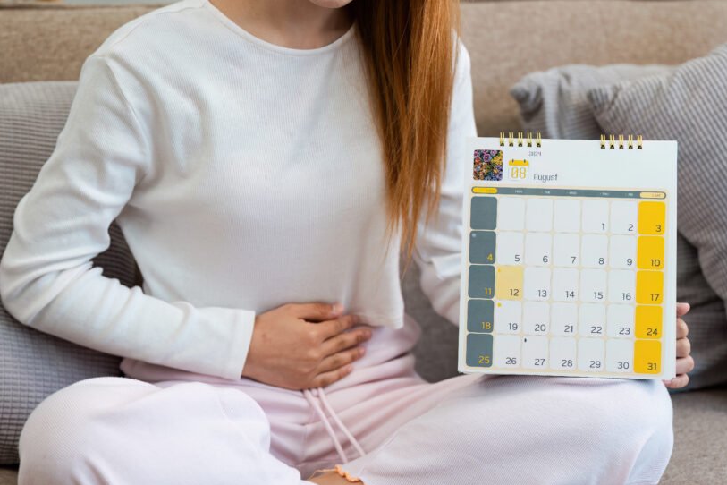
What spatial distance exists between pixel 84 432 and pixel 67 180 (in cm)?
30

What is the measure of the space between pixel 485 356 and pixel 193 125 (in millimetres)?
398

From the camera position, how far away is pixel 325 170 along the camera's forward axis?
1.11 metres

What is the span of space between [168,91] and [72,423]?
375 mm

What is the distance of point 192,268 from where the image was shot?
3.69ft

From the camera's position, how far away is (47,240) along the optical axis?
1055 mm

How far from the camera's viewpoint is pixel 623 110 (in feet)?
4.37

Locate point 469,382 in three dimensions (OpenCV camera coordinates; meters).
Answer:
(0.11, 0.14, 1.04)

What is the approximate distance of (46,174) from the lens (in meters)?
1.06

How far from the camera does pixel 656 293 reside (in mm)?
966

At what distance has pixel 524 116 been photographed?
4.62 feet

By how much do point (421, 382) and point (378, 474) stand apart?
244mm

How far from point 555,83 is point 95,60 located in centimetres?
64

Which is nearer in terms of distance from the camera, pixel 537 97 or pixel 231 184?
pixel 231 184

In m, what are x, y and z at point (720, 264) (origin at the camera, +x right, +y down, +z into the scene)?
(0.46, 0.03, 1.28)

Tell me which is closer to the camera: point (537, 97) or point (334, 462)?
point (334, 462)

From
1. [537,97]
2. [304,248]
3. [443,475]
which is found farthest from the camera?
[537,97]

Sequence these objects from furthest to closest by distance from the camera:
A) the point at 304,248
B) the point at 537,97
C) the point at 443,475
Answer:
the point at 537,97 → the point at 304,248 → the point at 443,475

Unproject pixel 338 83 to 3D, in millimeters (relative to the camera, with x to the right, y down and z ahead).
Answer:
(-29, -182, 1147)

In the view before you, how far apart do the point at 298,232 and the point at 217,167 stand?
12cm

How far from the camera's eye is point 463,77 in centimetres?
120

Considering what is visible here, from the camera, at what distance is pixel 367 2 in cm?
117

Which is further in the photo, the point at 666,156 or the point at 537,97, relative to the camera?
the point at 537,97
